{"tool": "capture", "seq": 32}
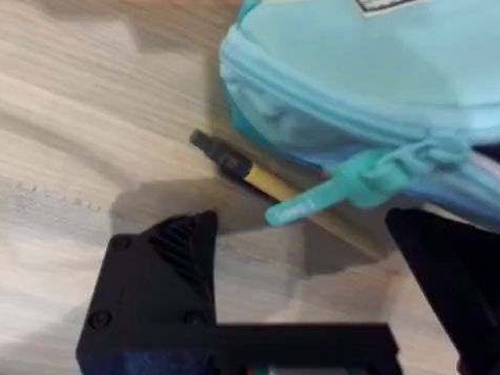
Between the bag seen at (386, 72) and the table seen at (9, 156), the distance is six inches.
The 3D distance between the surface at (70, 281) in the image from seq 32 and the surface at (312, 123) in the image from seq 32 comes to six inches.
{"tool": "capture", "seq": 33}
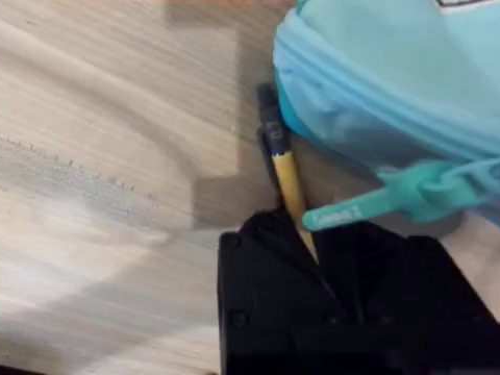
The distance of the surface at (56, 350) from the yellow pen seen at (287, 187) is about seven inches.
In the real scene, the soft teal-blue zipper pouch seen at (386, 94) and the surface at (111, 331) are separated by eight inches, point to point.
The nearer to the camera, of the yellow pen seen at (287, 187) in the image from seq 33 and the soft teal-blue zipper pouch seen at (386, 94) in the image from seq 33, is the soft teal-blue zipper pouch.
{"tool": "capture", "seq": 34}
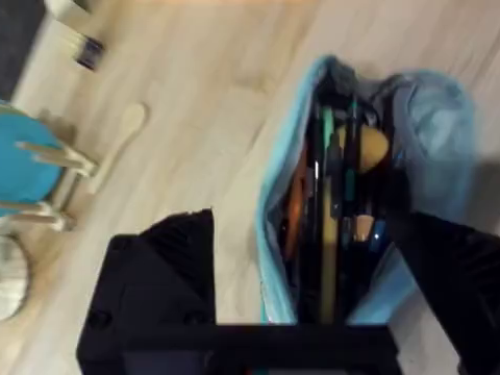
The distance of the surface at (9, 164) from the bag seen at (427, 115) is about fourteen inches.
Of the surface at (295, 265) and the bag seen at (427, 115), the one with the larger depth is the surface at (295, 265).
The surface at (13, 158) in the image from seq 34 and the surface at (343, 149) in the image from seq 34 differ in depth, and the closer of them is the surface at (343, 149) in the image from seq 34.
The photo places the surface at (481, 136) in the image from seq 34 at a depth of eleven inches.
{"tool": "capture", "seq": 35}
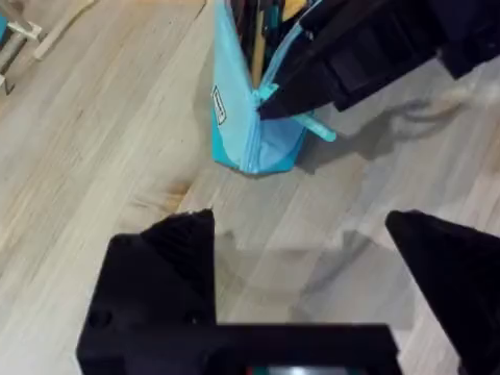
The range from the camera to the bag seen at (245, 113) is twelve inches.
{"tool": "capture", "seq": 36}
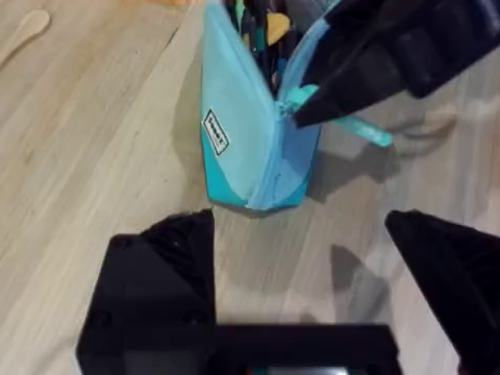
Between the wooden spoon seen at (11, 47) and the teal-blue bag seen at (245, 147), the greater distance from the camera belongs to the wooden spoon.
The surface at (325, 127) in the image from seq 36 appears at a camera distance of fourteen inches.
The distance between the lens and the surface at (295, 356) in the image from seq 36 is four inches.
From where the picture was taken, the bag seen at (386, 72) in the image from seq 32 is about four inches away.
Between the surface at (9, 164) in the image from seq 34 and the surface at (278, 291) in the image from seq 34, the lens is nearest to the surface at (278, 291) in the image from seq 34.
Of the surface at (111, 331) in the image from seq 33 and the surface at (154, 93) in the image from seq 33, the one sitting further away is the surface at (111, 331) in the image from seq 33.
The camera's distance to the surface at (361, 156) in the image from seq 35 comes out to fourteen inches.
